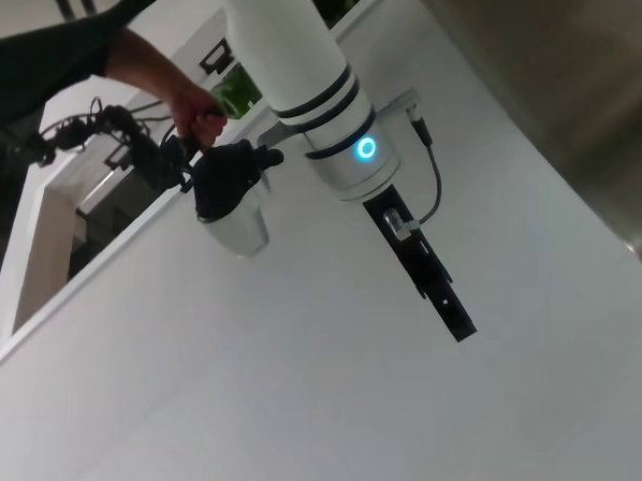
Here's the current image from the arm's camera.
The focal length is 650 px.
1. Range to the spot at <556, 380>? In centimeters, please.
52.0
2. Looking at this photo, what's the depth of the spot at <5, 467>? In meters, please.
0.915
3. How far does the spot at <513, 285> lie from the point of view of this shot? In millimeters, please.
586
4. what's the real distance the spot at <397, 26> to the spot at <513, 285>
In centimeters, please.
45.2
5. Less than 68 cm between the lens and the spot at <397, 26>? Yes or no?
No.
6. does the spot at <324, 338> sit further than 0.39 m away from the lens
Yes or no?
Yes.
